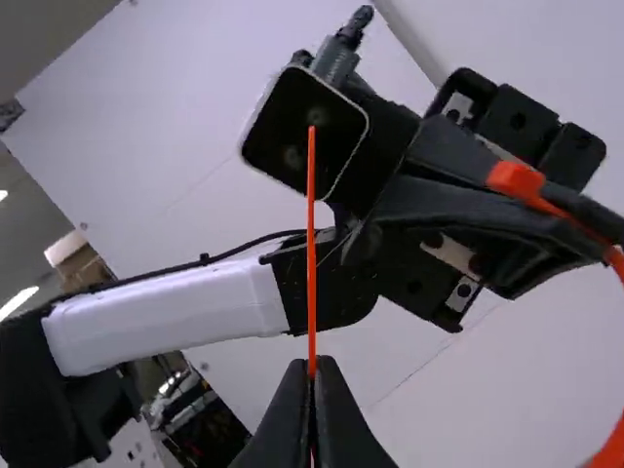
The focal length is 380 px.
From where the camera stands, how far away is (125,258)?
0.817 meters

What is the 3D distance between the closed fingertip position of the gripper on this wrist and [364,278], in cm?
7.2

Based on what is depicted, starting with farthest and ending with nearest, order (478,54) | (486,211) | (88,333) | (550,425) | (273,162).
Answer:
(478,54), (550,425), (88,333), (273,162), (486,211)

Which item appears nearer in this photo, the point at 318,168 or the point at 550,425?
the point at 318,168

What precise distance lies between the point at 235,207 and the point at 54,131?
1.368 feet

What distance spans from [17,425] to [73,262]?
3.002 metres

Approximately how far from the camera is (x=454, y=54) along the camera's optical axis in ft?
2.371

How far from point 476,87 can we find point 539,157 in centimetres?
3.8

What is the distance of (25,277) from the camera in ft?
9.268

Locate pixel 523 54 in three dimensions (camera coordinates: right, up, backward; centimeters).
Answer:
(32.4, 28.5, -58.4)

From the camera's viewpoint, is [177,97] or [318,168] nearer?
[318,168]

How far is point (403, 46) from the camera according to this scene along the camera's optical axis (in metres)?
0.809

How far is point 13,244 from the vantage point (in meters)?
2.772

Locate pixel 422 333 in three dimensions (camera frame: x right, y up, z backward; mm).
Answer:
(236, -206, -824)

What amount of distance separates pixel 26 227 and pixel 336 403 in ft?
11.235

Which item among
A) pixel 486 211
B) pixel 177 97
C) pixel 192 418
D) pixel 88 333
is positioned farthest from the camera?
pixel 192 418

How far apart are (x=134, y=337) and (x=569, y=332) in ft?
2.095

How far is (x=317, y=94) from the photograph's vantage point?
0.143m

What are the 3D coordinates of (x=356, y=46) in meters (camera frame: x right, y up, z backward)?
(0.017, 0.077, -0.153)

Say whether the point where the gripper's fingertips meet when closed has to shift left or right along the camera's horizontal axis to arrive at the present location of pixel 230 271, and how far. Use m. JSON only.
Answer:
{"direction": "left", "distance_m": 0.056}

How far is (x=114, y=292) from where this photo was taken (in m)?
0.283

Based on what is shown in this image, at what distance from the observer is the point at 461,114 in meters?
0.161

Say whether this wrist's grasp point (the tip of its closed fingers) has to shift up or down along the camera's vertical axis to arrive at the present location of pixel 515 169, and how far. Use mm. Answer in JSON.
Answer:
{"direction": "up", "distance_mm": 49}

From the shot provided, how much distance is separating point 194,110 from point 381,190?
740 millimetres

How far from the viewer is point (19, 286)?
9.331ft

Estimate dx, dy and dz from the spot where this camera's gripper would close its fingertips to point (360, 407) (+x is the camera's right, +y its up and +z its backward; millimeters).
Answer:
(102, -335, -741)

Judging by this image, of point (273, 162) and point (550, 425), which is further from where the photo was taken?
point (550, 425)
